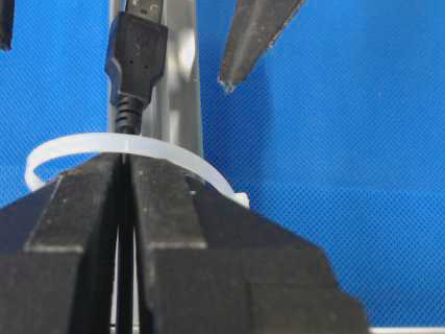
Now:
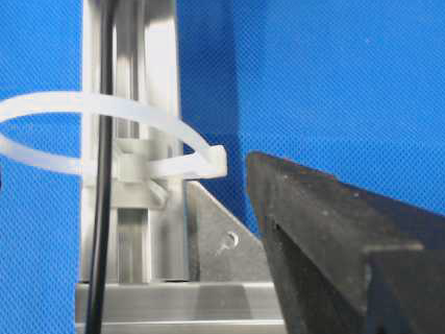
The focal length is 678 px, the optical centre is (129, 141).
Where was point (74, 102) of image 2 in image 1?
[110, 144]
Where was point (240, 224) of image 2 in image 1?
hidden
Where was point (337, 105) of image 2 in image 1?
[352, 156]
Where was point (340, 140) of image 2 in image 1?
[356, 190]
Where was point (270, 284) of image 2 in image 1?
hidden
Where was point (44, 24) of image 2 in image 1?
[69, 74]
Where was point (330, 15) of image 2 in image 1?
[344, 70]
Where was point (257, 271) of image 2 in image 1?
hidden
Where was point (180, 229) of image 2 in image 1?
hidden
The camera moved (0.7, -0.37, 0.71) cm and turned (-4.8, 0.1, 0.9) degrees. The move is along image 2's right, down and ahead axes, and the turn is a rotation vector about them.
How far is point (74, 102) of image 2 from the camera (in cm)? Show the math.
Match in image 1: (110, 144)
Lens distortion: small
Without the rotation = (110, 144) rotated by (4.8, -0.1, -0.9) degrees = (108, 87)
Parallax in x = 108 - 74 = 34 px
Pixels from centre = 108 - 129 = -21 px
Depth = (focal length × move right - pixels from centre × move ahead) / parallax = (678 × 0.7 - (-21) × 0.71) / 34 = (474.6 - (-14.91)) / 34 = 489.51 / 34 = 14.4 cm
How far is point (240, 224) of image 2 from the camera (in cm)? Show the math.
Match in image 1: hidden, so can't triangulate
Estimated depth ≈ 19.4 cm
